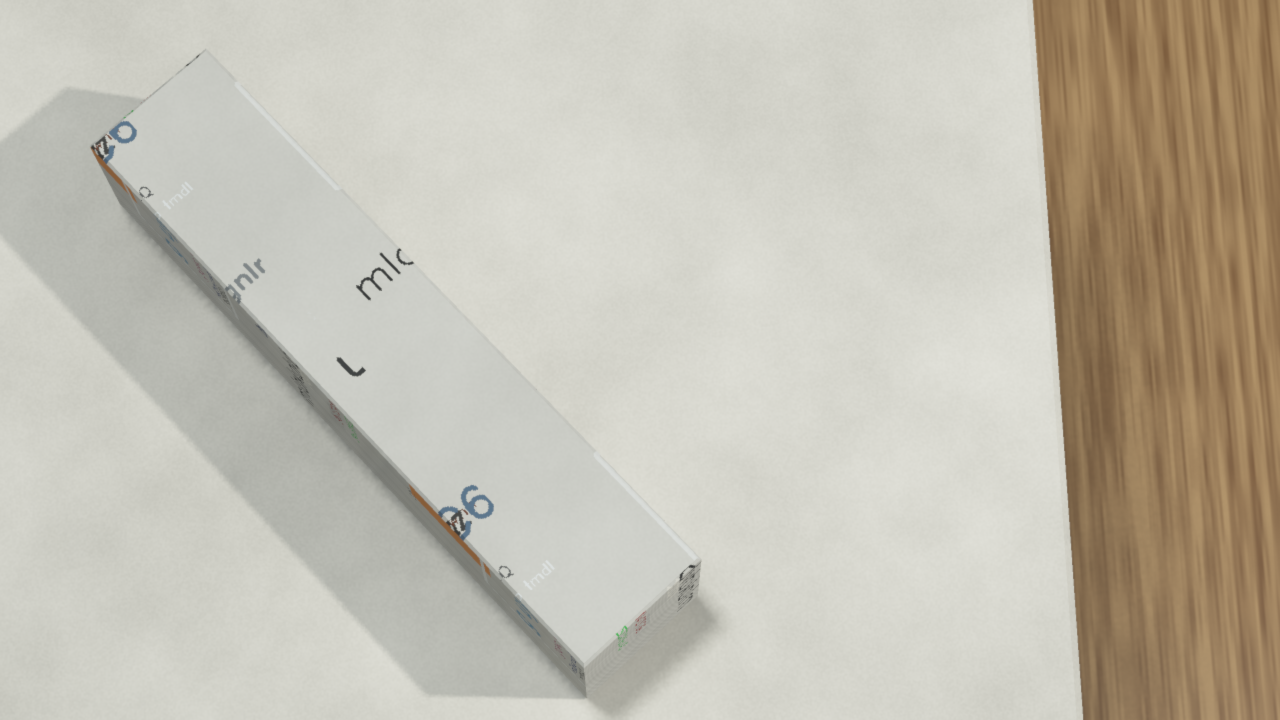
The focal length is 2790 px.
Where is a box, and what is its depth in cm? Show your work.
Pixel: (399, 373)
Edges: (145, 100), (652, 637)
Apparent size = √((652 - 145)² + (637 - 100)²) = 739 px
Actual size ≈ 18.9 cm
Distance from the camera = focal length × actual size / apparent size = 2790 × 18.9 / 739 = 71.4 cm
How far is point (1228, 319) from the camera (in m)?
1.69
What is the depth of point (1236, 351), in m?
1.68
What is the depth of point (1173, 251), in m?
1.70
